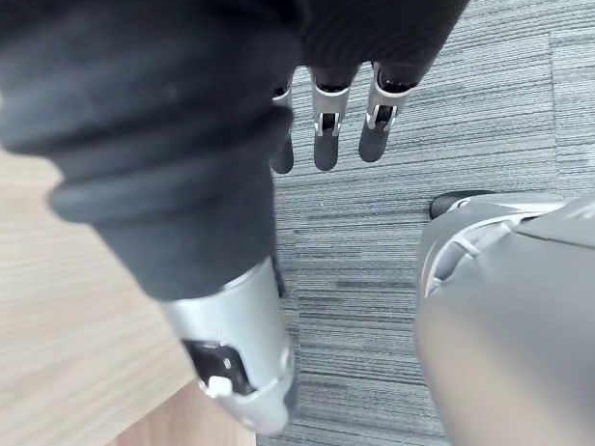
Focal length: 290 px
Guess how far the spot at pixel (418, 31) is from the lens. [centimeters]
6.2 cm

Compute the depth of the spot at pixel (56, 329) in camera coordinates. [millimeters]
273 mm

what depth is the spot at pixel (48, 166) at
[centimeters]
27.7 cm

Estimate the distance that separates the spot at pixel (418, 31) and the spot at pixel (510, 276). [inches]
5.5 in

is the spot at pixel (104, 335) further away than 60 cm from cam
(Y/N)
N

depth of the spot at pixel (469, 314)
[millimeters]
148 mm

